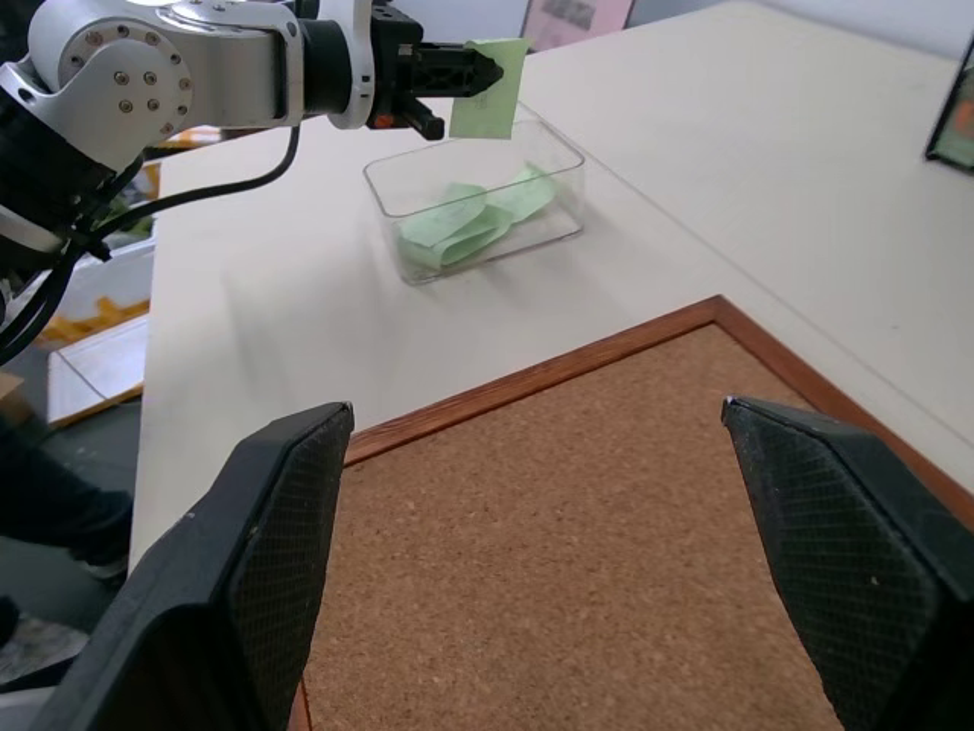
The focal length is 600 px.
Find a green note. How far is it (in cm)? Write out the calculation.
Location: (528, 191)
Opposite edges: (506, 209), (547, 177)
Size in the image = √((547 − 506)² + (209 − 177)²) = 52 px
Real size ≈ 3.6 cm
Depth = focal length × real size ÷ size in the image = 600 × 3.6 ÷ 52 = 41.5 cm
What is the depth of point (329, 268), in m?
0.436
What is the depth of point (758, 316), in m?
0.345
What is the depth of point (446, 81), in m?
0.357
